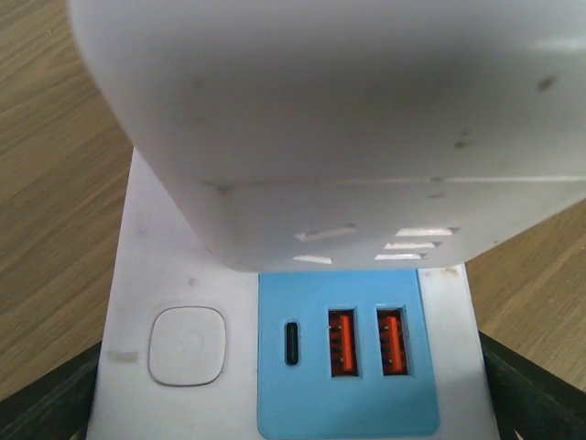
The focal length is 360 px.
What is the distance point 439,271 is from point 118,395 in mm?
75

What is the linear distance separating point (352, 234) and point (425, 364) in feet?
0.12

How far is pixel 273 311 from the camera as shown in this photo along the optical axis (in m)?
0.08

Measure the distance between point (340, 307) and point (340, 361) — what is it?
1.2 centimetres

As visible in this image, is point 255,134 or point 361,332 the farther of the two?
point 361,332

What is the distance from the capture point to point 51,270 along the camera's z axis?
11.3 cm

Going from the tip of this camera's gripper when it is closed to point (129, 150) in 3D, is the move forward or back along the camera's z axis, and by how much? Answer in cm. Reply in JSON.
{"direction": "forward", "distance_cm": 3.2}

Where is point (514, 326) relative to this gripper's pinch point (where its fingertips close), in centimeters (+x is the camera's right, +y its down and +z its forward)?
(6.1, -0.6, 0.4)

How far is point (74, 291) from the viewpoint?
11.0cm

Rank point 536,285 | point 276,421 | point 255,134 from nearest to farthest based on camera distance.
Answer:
point 255,134 < point 276,421 < point 536,285

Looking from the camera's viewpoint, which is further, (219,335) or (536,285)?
(536,285)

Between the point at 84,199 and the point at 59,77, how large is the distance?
59 mm

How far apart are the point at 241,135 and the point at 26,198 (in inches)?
4.82

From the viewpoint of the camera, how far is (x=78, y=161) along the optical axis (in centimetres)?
12.7

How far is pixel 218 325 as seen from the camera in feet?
0.26

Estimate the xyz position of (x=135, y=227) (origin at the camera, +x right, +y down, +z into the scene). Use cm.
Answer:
(-3.8, 0.1, 8.7)

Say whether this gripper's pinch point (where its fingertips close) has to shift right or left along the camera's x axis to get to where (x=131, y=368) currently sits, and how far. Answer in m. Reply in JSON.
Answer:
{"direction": "left", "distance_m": 0.035}

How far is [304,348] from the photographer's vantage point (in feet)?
0.25

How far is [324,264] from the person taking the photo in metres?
0.08

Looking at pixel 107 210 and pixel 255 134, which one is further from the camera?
pixel 107 210

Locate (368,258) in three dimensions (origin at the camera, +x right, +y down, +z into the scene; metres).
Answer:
(0.016, 0.007, 0.075)

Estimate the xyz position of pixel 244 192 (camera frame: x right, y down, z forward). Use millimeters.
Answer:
(-6, -4, 48)

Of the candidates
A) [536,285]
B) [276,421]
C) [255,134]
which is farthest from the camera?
[536,285]

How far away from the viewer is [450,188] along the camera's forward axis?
47 millimetres

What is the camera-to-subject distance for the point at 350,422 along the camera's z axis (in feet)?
0.23

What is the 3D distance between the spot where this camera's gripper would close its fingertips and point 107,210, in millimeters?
77

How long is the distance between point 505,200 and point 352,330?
0.04 m
